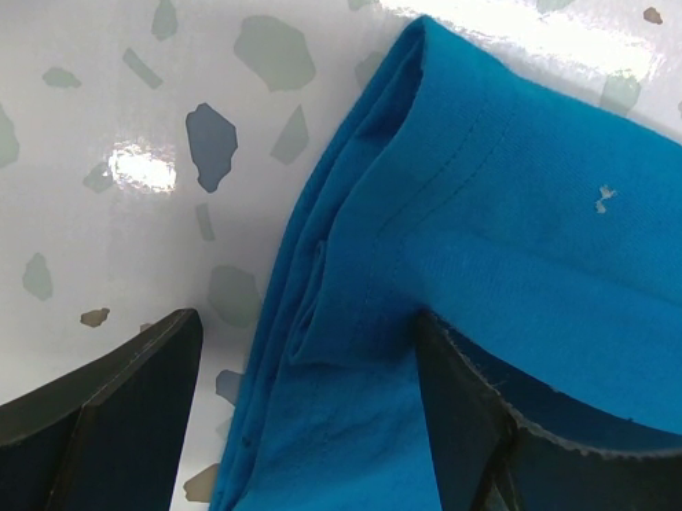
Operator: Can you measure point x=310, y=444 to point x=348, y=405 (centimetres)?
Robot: 1.8 cm.
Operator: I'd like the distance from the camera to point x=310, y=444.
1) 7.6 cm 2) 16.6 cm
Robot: 2) 16.6 cm
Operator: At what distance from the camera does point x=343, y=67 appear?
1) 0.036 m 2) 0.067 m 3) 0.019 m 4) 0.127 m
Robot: 4) 0.127 m
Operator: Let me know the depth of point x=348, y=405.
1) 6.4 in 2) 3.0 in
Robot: 1) 6.4 in
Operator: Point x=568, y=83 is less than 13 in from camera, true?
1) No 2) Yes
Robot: 2) Yes
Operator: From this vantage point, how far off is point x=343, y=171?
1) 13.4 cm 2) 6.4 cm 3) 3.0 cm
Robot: 1) 13.4 cm
